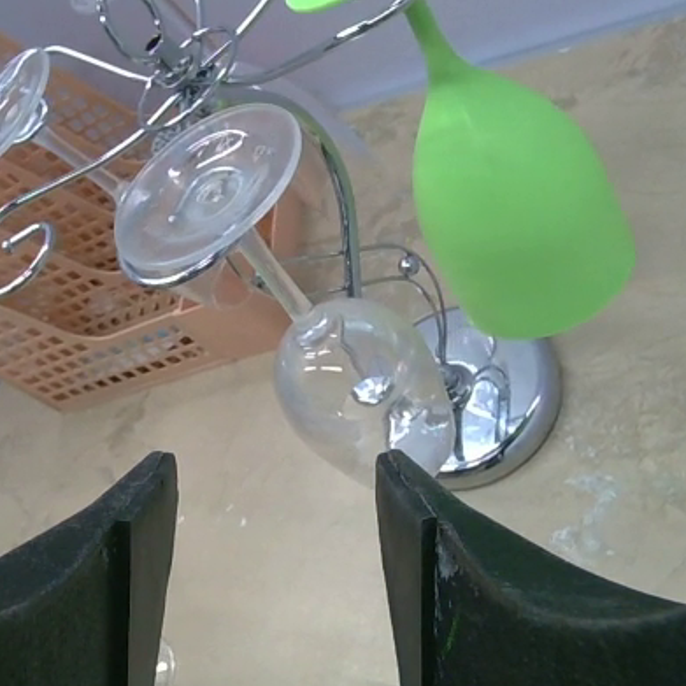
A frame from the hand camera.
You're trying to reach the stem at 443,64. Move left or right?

Right.

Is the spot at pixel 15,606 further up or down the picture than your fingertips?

Down.

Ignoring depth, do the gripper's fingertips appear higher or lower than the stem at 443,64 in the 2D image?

Lower.

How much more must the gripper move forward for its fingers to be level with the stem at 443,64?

17.1 centimetres.

